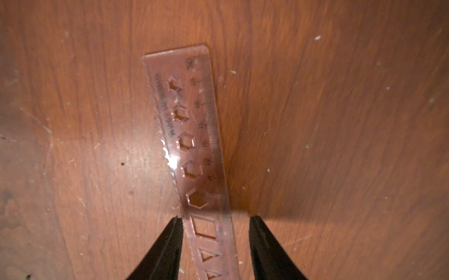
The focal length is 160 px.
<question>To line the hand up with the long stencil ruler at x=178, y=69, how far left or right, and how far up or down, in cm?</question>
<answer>2.0 cm to the left, 8.2 cm up</answer>
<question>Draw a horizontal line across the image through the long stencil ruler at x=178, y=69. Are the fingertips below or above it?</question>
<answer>below</answer>
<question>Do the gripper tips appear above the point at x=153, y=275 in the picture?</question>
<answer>yes</answer>
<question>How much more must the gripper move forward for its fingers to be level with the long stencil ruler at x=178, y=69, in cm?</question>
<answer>approx. 1.7 cm</answer>
